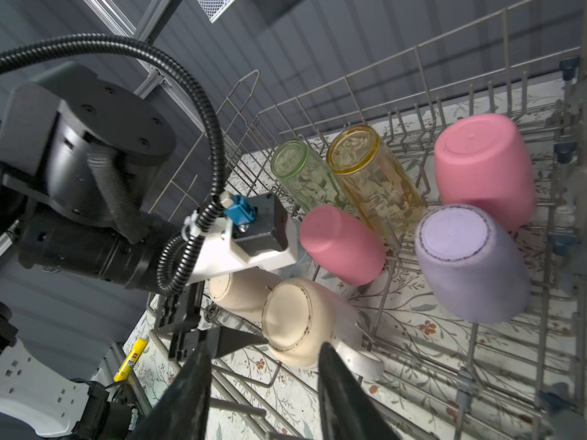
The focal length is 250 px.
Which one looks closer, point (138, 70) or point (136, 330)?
point (136, 330)

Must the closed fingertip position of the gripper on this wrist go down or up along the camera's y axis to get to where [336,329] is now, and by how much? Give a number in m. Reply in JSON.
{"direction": "down", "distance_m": 0.057}

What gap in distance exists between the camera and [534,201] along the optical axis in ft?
0.893

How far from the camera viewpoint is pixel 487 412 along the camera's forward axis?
0.257 m

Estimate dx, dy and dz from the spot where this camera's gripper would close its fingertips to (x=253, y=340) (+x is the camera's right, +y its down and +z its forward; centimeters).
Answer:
(-2.4, 5.2, 12.6)

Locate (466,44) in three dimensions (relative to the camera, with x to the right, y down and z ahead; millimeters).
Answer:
(289, -279, 451)

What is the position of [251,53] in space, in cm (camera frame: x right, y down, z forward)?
(-11.1, -39.7, 61.0)

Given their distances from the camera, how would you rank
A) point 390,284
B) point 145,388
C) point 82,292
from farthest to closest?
point 82,292 → point 145,388 → point 390,284

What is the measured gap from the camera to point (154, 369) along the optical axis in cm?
53.3

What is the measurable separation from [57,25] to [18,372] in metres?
0.774

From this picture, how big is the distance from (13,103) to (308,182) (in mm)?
297

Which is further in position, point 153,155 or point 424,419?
point 424,419

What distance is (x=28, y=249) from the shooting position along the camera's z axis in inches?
5.27

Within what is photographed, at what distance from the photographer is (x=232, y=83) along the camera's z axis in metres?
0.713

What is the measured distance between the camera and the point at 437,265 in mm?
209

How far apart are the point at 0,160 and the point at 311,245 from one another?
259 millimetres

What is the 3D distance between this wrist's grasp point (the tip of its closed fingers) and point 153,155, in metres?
0.107

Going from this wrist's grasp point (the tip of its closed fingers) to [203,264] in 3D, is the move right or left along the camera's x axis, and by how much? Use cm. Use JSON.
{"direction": "left", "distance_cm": 5.2}

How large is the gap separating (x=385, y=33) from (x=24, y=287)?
3.223ft

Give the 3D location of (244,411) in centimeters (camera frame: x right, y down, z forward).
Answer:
(-4.2, 14.7, 20.3)

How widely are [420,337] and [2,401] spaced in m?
0.519

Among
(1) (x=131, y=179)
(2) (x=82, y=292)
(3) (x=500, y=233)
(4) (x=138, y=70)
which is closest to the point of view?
(1) (x=131, y=179)

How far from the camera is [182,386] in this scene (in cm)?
6.8

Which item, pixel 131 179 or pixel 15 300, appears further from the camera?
pixel 15 300

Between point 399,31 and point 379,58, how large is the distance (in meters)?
0.055

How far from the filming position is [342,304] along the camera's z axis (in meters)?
0.297

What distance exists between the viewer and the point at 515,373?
261 millimetres
